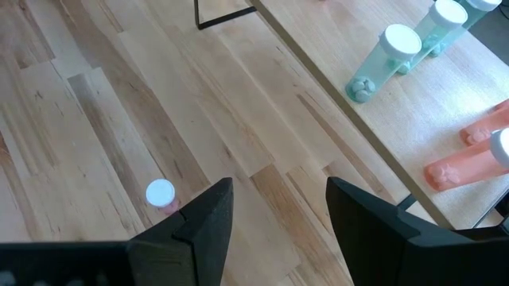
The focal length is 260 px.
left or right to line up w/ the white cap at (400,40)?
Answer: Right
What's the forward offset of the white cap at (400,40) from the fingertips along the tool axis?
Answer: 8.4 cm
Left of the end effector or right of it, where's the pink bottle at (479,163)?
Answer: Right
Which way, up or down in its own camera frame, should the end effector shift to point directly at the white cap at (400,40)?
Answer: Up
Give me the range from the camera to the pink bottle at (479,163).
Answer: 16.1 cm
